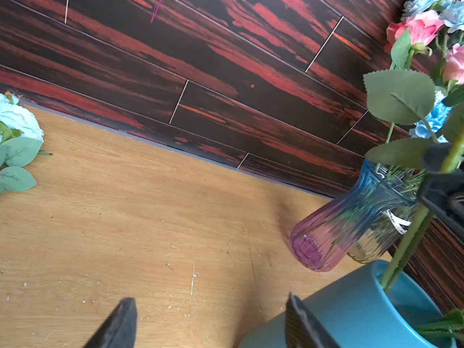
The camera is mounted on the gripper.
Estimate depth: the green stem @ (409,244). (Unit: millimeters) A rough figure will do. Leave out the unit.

184

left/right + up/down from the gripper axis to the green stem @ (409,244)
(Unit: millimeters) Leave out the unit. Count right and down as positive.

[154, 42]

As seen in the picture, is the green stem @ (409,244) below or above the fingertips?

above

